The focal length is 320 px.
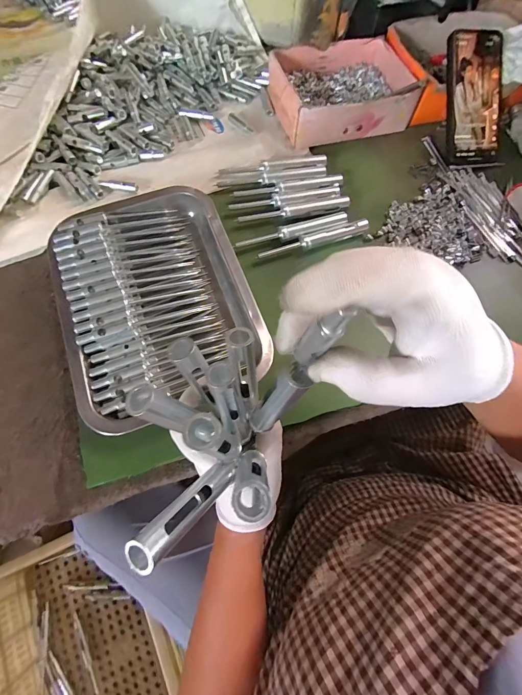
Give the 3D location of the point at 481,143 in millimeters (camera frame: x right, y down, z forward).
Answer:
(303, -280, 444)

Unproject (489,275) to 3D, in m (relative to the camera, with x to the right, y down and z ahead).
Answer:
(0.286, -0.091, 0.405)

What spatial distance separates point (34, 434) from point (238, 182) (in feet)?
1.22

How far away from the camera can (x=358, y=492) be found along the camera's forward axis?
39.6cm

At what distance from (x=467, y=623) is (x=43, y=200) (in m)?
0.56

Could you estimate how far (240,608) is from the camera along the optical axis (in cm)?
26.6

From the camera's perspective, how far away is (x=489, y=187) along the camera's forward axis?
17.39 inches

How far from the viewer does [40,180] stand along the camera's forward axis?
1.351 feet

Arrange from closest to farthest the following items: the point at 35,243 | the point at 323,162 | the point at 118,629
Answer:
1. the point at 35,243
2. the point at 323,162
3. the point at 118,629

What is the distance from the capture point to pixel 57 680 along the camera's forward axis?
0.67m

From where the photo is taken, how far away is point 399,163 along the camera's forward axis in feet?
1.49

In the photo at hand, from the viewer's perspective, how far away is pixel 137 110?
44.9cm

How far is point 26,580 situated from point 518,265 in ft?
3.63

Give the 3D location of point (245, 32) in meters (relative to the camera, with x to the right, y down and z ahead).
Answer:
(-0.025, -0.501, 0.514)

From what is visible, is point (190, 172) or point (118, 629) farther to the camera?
point (118, 629)

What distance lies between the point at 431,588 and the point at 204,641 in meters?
0.19

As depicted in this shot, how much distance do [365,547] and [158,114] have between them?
0.60 m

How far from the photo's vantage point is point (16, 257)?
0.39 metres

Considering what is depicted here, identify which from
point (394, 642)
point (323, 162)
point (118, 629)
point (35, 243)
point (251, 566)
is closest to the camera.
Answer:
point (394, 642)

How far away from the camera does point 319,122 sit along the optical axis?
0.42 metres

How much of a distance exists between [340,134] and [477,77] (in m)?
0.18

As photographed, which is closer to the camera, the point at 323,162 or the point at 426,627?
the point at 426,627
